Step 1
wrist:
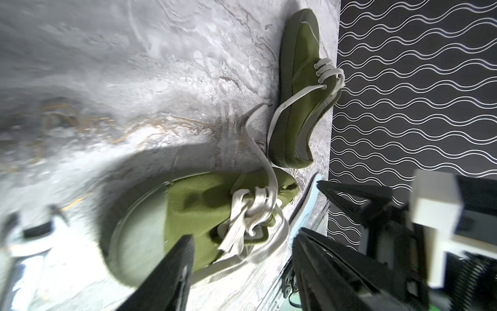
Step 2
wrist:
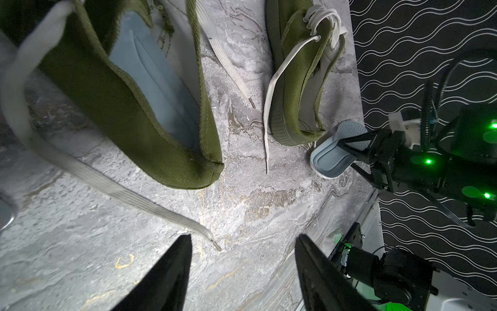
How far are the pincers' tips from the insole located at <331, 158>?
0.305 m
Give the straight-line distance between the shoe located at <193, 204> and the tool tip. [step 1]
0.080 m
